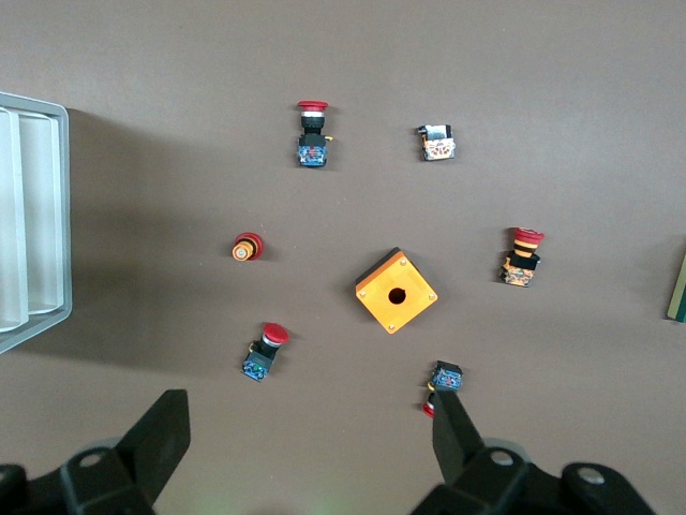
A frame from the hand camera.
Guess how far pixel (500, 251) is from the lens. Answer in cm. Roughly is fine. 57 cm
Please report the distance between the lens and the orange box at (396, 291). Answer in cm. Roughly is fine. 53 cm
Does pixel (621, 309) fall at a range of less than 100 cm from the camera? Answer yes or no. yes
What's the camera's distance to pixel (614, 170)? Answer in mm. 543 mm
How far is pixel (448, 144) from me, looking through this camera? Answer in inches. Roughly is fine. 20 in
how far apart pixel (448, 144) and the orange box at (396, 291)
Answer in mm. 192 mm
